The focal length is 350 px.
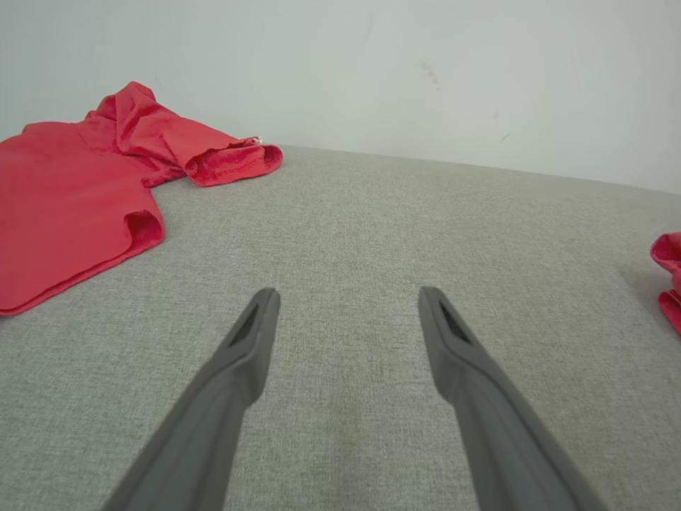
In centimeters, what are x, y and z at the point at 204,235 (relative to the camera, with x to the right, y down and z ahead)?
(-9.9, -1.5, 25.2)

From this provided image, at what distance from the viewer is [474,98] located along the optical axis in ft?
1.933

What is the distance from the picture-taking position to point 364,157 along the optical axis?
416mm

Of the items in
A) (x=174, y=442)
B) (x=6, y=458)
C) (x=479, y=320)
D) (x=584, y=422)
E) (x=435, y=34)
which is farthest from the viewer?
(x=435, y=34)

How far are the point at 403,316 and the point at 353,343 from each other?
1.46 inches

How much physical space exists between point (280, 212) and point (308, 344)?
0.430 feet

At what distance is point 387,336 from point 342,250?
7.9 cm

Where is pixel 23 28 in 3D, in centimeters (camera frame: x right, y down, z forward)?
(-49.4, -35.4, 51.9)

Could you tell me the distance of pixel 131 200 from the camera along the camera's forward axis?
0.879 feet

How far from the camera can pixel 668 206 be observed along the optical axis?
0.407m

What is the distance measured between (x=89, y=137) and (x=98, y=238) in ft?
0.584

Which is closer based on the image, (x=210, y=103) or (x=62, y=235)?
(x=62, y=235)

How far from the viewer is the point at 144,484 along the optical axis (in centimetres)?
5.2

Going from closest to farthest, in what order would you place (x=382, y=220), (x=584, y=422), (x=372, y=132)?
1. (x=584, y=422)
2. (x=382, y=220)
3. (x=372, y=132)

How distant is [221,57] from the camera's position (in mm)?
551

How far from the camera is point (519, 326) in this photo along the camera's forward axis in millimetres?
212

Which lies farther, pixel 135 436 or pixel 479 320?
pixel 479 320

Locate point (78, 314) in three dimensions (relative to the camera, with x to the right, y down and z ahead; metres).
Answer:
(-0.148, 0.033, 0.190)

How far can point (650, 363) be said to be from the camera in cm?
20.2

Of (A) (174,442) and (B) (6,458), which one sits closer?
(A) (174,442)

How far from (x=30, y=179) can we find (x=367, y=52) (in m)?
0.476

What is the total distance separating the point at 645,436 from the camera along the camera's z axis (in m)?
0.169

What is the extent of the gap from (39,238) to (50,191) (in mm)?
66
